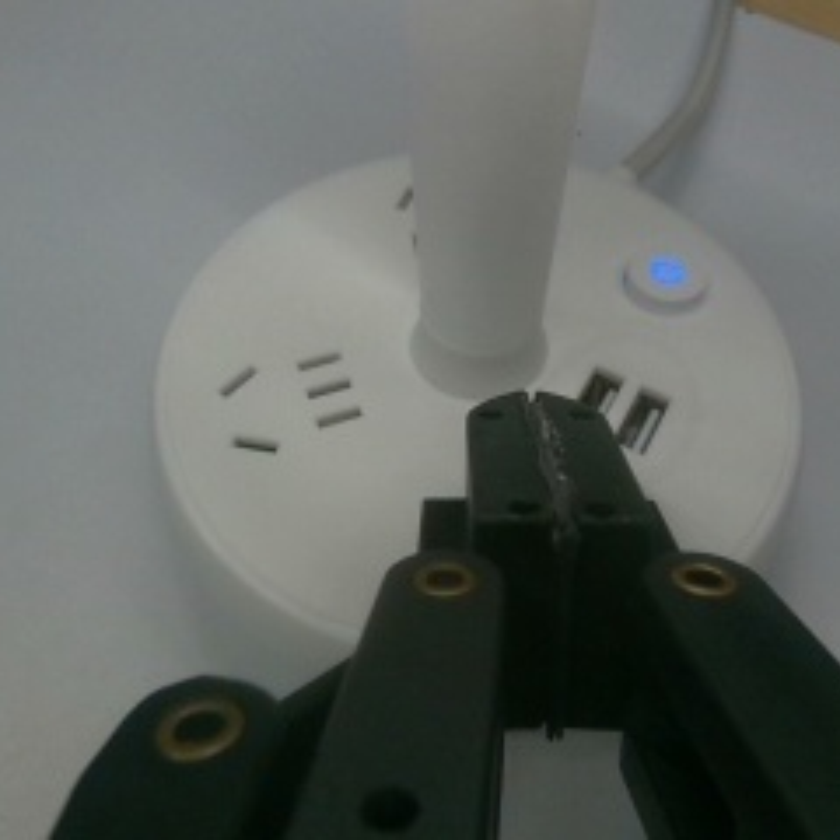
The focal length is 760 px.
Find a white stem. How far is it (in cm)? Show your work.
Position in the image: (495, 173)
Edge pixels: (414, 180), (565, 180)
Span in the image = 565 - 414 = 151 px
True span ≈ 2.0 cm
Depth = focal length · true span / span in the image = 760 · 2.0 / 151 = 10.1 cm
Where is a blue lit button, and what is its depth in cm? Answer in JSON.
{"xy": [666, 274], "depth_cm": 14.6}
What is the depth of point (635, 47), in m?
0.249
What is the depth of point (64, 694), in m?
0.130
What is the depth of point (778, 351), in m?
0.139
